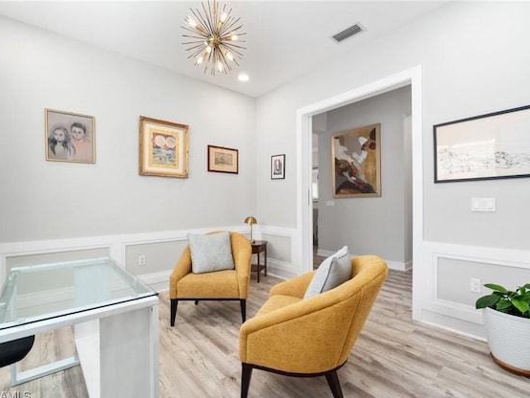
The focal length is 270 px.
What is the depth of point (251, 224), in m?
4.074
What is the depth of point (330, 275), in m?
1.587
